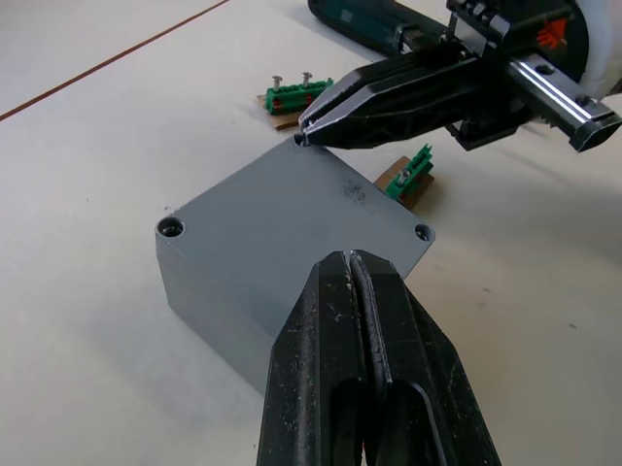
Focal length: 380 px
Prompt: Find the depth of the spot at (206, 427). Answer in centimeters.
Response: 14.1 cm

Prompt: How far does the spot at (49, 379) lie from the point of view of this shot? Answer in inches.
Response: 5.4 in

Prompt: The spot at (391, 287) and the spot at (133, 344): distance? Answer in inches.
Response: 4.8 in

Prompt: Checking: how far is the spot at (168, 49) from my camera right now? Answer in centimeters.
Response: 26.1 cm

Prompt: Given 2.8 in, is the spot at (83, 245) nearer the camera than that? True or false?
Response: false

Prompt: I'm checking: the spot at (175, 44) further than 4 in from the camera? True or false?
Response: true

